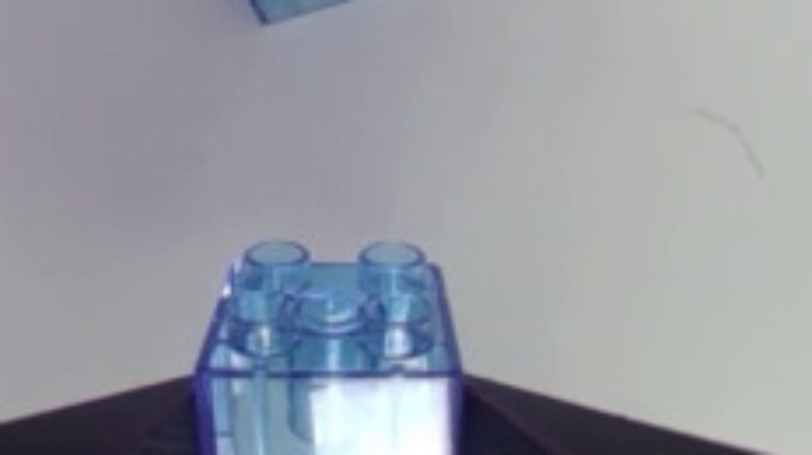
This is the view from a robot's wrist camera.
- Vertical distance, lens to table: 15.9 cm.
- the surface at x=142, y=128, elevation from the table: 0.0 cm.
